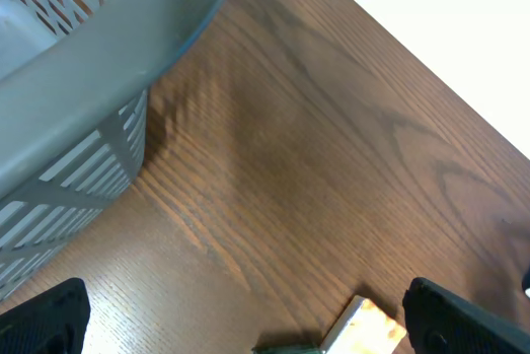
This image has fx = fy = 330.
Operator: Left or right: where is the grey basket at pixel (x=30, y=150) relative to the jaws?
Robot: The answer is left.
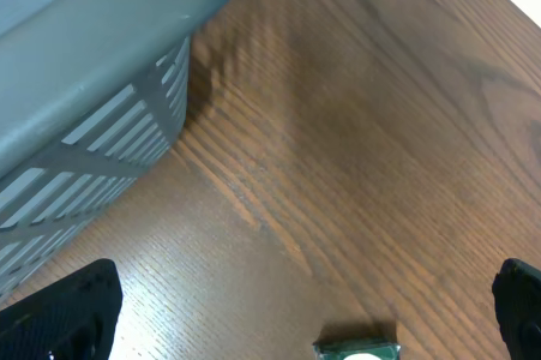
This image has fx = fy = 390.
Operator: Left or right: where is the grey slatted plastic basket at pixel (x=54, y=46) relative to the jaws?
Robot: The answer is left.
